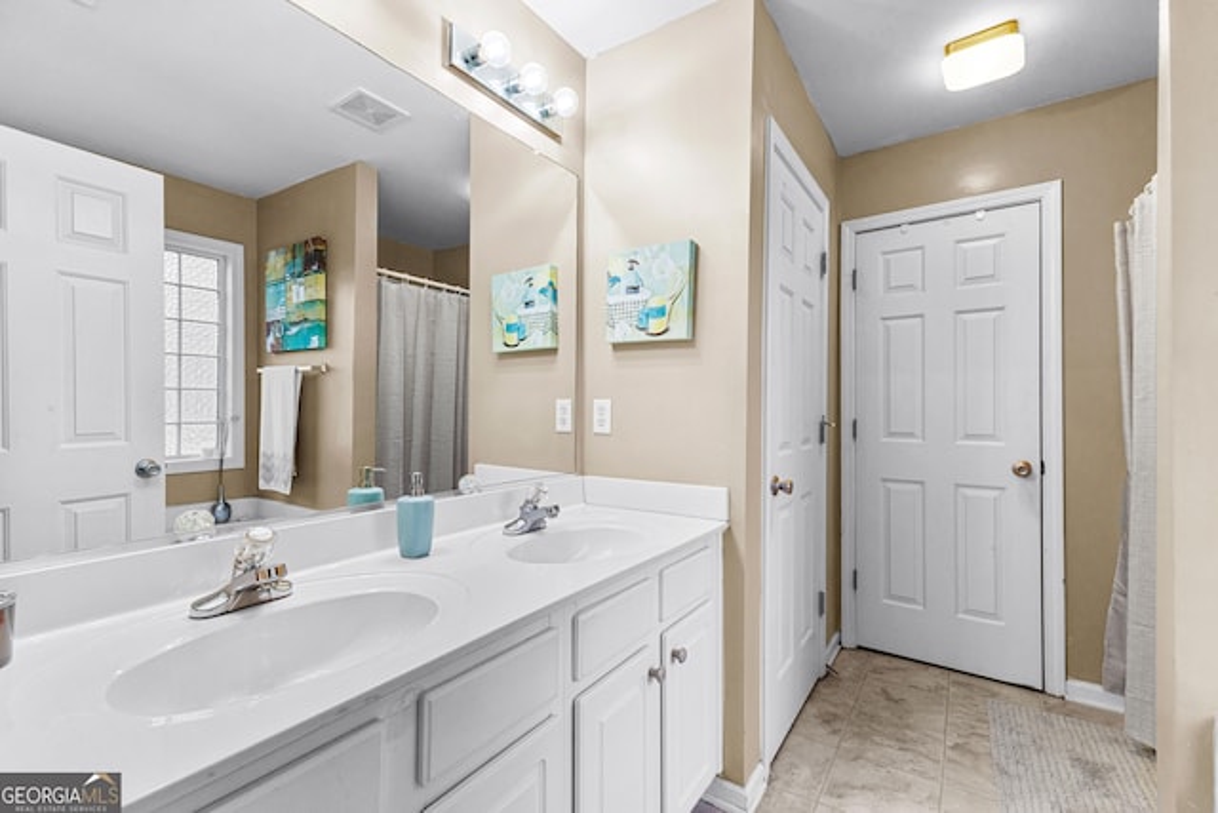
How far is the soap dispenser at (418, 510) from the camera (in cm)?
125.0
